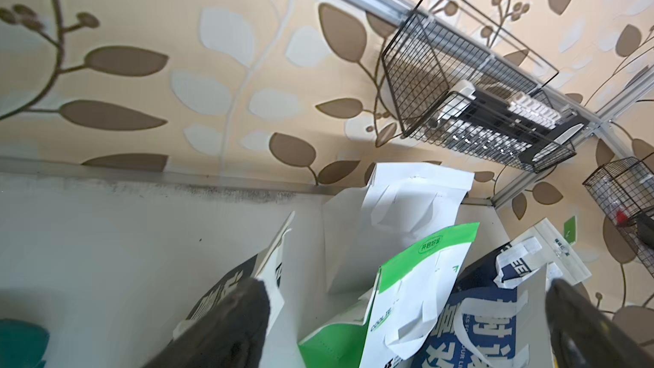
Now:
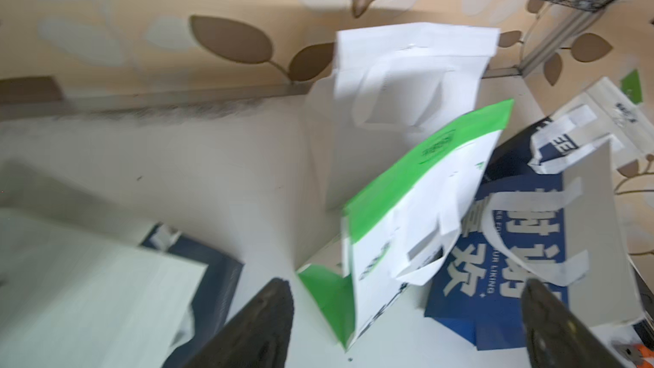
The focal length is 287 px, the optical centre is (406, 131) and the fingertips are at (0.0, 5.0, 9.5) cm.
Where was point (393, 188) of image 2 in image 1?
[403, 265]
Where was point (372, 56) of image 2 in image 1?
[392, 179]
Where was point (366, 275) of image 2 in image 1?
[374, 330]
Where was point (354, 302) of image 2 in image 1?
[361, 352]
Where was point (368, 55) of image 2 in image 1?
[389, 178]
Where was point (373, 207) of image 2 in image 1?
[392, 273]
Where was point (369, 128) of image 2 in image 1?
[379, 228]
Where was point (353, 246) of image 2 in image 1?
[376, 296]
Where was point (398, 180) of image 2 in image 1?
[406, 260]
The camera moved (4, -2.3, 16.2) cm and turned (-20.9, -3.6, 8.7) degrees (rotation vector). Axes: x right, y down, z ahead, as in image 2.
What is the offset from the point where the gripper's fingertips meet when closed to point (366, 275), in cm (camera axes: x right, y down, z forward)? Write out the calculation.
Same point in image 1: (374, 330)
Lens distortion: small, but non-square pixels can throw off triangulation
Estimated depth ≈ 22.8 cm
Right of the camera ≈ -3.1 cm
Down from the camera ≈ 10.7 cm
From the fingertips = (right, down, depth) - fingertips = (-3.1, 10.7, 22.8) - (0.0, 5.0, 9.5) = (-3.1, 5.7, 13.3) cm
Between the fingers? no
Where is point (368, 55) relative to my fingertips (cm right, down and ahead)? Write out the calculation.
Same point in image 1: (389, 178)
Lens distortion: small
Corrected for the turn = (389, 178) rotated by (20.9, 3.6, -8.7) degrees = (406, 73)
Shift in x = 406 - 368 = 38 px
Pixels from centre = 406 - 406 = 0 px
Depth = (focal length * move right - pixels from centre * move ahead) / shift = (287 * 4 - 0 * 16.2) / 38 = (1148 - 0) / 38 = 1148 / 38 = 30.2 cm
Right of the camera ≈ -4.0 cm
Down from the camera ≈ -7.5 cm
From the fingertips = (right, down, depth) - fingertips = (-4.0, -7.5, 30.2) - (0.0, 5.0, 9.5) = (-4.0, -12.5, 20.7) cm
Between the fingers? no
